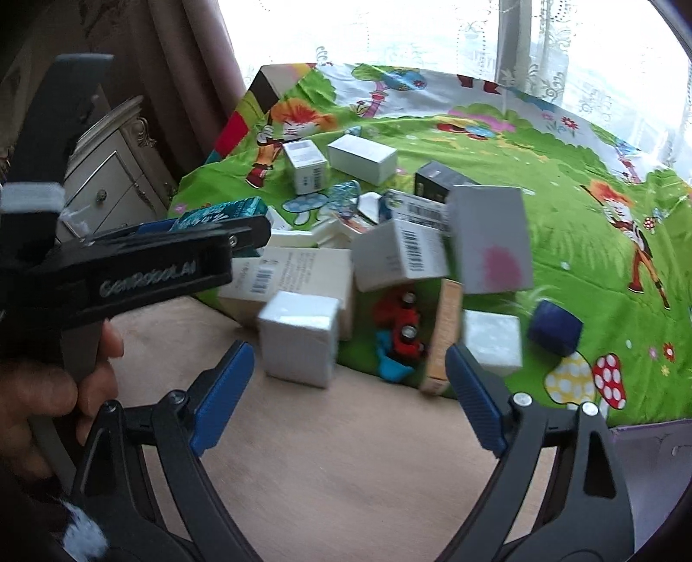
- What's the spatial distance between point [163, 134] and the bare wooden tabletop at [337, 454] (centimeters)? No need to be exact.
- About 74 centimetres.
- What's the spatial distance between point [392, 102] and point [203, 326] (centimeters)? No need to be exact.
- About 53 centimetres.
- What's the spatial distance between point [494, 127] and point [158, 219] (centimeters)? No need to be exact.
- About 83 centimetres.
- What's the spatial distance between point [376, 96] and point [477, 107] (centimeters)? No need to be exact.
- About 22 centimetres.
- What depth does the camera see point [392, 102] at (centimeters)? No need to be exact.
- About 47 centimetres.
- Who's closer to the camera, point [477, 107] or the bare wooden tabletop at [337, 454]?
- The bare wooden tabletop at [337, 454].
